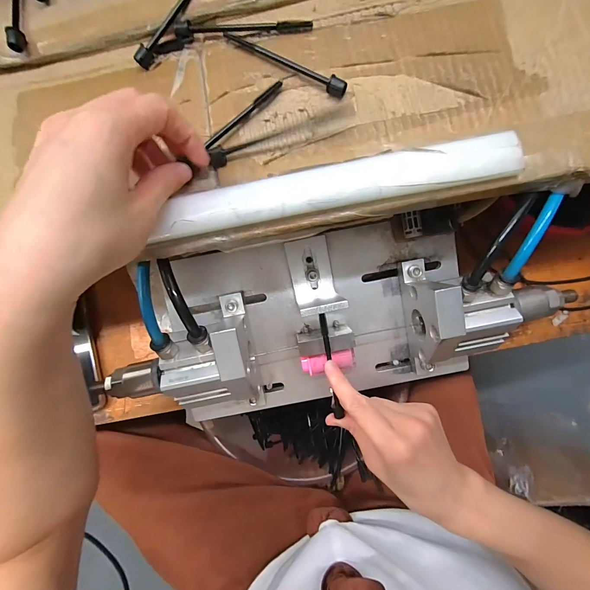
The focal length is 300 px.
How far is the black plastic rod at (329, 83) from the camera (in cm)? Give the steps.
Opposite edges: (226, 33), (344, 96)
Physical span: about 9.5 cm
Span in the image = sqrt((344 - 226)^2 + (96 - 33)^2) = 134 px
Depth = focal length * physical span / span in the image = 300 * 9.5 / 134 = 21.3 cm
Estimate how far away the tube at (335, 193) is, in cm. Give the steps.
Opposite edges: (160, 219), (523, 151)
Physical span: about 23.6 cm
Span in the image = sqrt((523 - 160)^2 + (219 - 151)^2) = 369 px
Depth = focal length * physical span / span in the image = 300 * 23.6 / 369 = 19.2 cm
